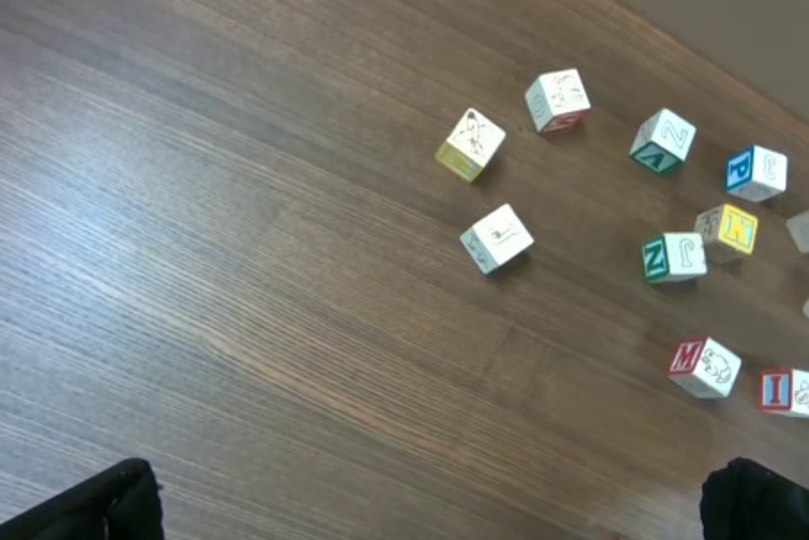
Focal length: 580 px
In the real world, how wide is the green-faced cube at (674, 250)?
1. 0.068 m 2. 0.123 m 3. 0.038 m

3. 0.038 m

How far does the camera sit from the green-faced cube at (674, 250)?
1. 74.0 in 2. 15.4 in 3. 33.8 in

2. 15.4 in

